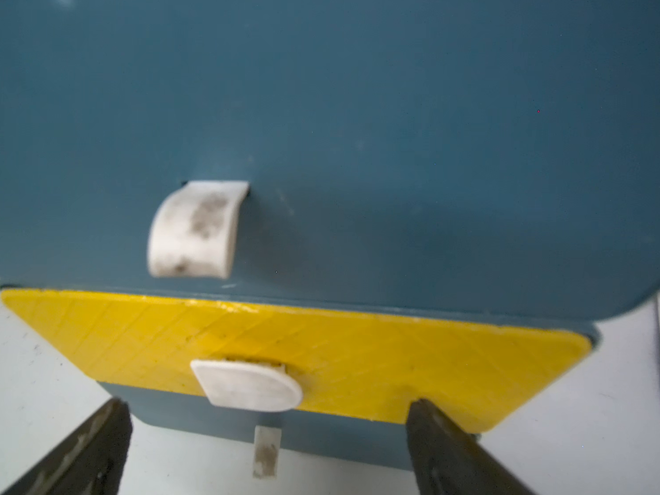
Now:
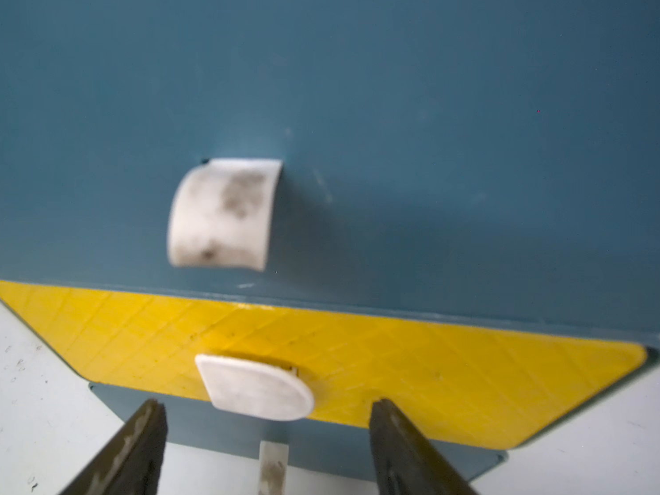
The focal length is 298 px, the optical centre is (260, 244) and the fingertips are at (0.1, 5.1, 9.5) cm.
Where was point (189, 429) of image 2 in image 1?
[192, 419]
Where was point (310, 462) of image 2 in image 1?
[302, 446]
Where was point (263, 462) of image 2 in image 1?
[258, 445]
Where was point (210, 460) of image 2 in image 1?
[209, 444]
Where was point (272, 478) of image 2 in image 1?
[265, 459]
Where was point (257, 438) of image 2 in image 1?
[252, 424]
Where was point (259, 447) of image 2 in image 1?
[254, 431]
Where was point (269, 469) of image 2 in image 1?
[263, 451]
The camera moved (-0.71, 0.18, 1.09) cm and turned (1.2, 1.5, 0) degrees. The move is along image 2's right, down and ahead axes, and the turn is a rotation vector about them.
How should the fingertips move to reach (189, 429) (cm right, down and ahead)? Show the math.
In image 1: (192, 419)
Lens distortion: small
With the camera's turn undone = (192, 419) rotated by (-1.2, -1.5, 0) degrees = (183, 429)
Parallax in x = 183 - 189 = -6 px, too small to triangulate
Depth ≈ 16.6 cm
Right of the camera ≈ -4.0 cm
Down from the camera ≈ 9.6 cm
From the fingertips = (right, down, depth) - fingertips = (-4.0, 9.6, 16.6) - (0.1, 5.1, 9.5) = (-4.1, 4.5, 7.1) cm
Is that point where the fingertips would close? no
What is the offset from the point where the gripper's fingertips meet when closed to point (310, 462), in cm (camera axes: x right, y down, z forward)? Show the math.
In image 1: (302, 446)
Lens distortion: small
With the camera's turn undone = (302, 446) rotated by (-1.2, -1.5, 0) degrees = (295, 455)
Parallax in x = 295 - 310 = -15 px
Pixels from centre = 295 - 260 = 35 px
Depth = (focal length · move right - pixels from centre · move ahead) / parallax = (298 · (-0.71) - 35 · 1.09) / (-15) = (-211.58 - 38.15) / (-15) = -249.73 / (-15) = 16.6 cm
Right of the camera ≈ 2.8 cm
Down from the camera ≈ 11.3 cm
From the fingertips = (right, down, depth) - fingertips = (2.8, 11.3, 16.6) - (0.1, 5.1, 9.5) = (2.7, 6.2, 7.1) cm
Is that point where the fingertips would close? no
